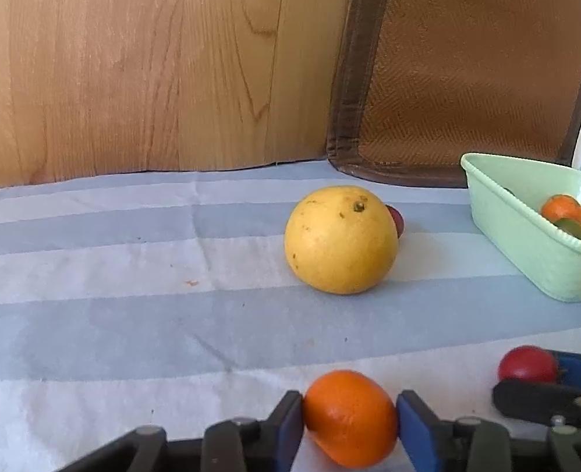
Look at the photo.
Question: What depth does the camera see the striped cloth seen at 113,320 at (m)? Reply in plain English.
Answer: Approximately 0.219m.

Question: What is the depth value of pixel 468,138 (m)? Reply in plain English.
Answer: 0.505m or so.

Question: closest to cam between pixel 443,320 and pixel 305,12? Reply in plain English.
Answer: Pixel 443,320 is closer to the camera.

